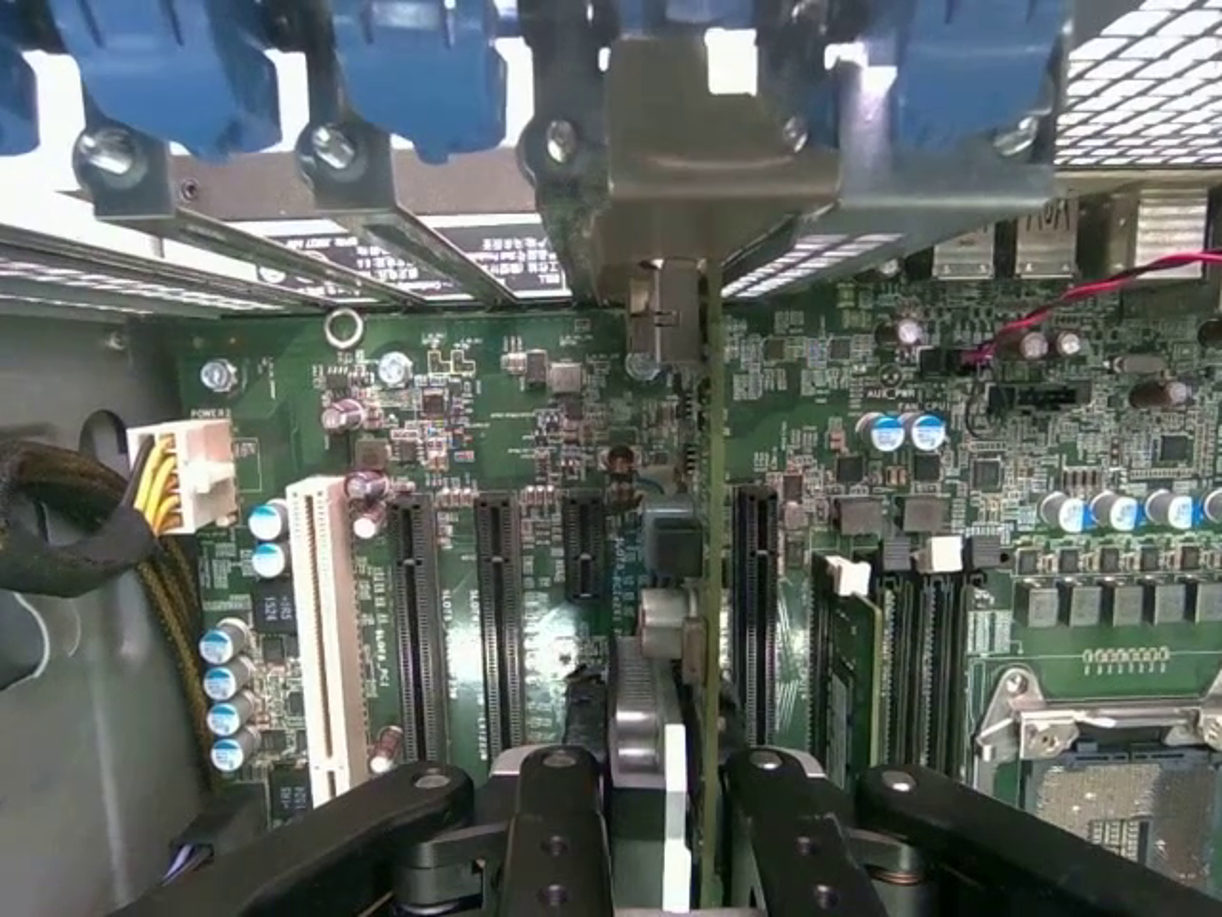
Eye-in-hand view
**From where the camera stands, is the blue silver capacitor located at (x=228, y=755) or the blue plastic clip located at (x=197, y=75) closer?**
The blue plastic clip

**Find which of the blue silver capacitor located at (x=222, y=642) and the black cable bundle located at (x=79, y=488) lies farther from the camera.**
The blue silver capacitor

